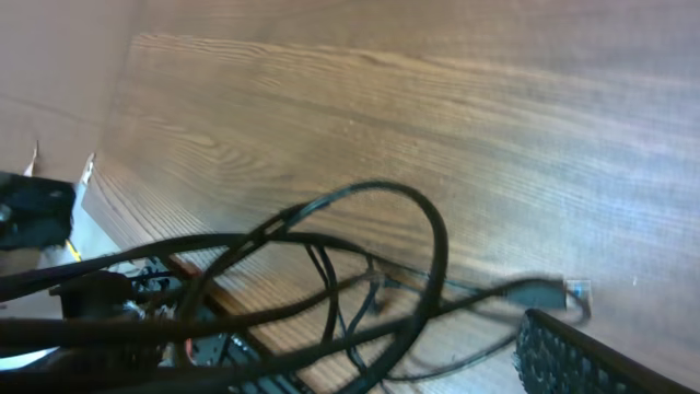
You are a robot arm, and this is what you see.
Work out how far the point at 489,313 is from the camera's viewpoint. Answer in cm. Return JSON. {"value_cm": 29.1}
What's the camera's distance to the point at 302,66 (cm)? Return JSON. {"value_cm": 46.8}
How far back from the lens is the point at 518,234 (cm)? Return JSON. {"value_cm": 28.7}
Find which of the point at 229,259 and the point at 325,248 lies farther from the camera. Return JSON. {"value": "point at 229,259"}
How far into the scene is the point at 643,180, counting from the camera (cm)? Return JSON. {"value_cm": 24.6}
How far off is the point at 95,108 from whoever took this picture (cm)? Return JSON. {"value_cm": 82.4}
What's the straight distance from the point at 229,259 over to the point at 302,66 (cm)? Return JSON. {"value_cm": 28.1}
